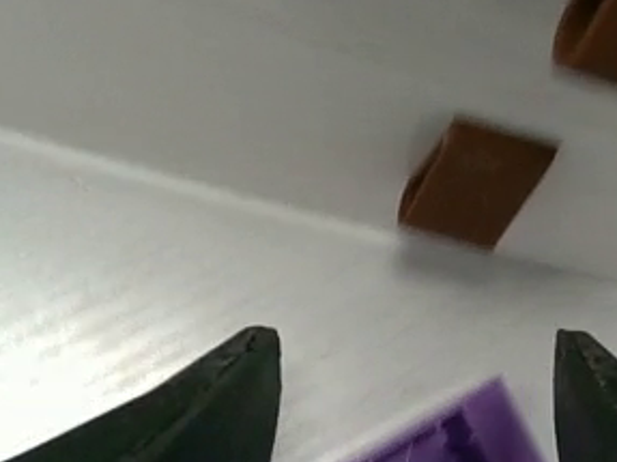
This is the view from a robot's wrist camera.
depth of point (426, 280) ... 20 cm.
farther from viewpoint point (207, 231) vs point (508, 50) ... Point (207, 231).
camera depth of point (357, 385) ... 19 cm.
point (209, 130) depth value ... 17 cm.
